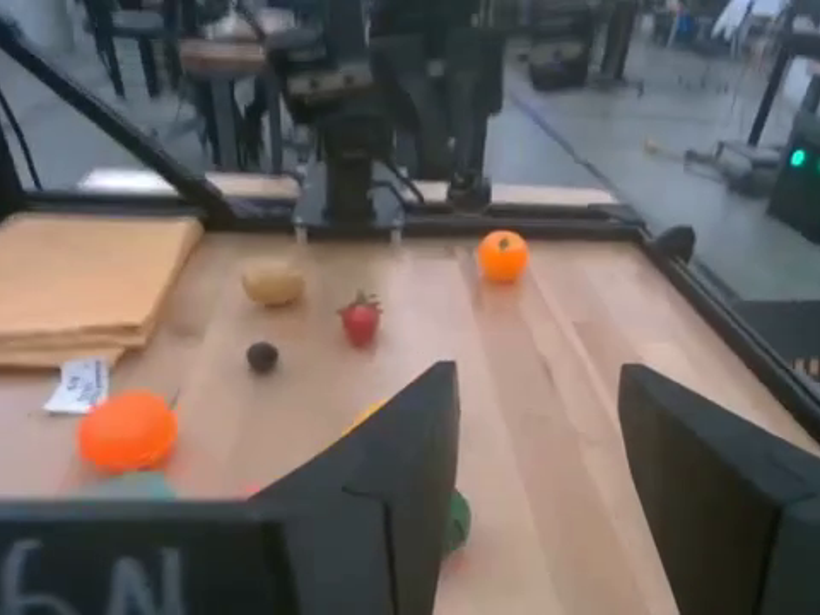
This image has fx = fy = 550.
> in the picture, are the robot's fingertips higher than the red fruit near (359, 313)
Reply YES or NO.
NO.
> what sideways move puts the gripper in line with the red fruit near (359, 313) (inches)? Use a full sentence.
The lateral shift required before the jaws line up with the red fruit near (359, 313) is 4.3 inches to the left.
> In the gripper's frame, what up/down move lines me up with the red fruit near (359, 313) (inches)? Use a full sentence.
For the arm to point straight at the red fruit near (359, 313), its up/down shift in the end effector's frame is 4.7 inches down.
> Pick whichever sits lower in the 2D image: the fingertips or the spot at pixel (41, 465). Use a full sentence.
The spot at pixel (41, 465) is lower in the 2D image.
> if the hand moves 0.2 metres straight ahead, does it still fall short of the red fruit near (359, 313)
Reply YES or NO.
YES
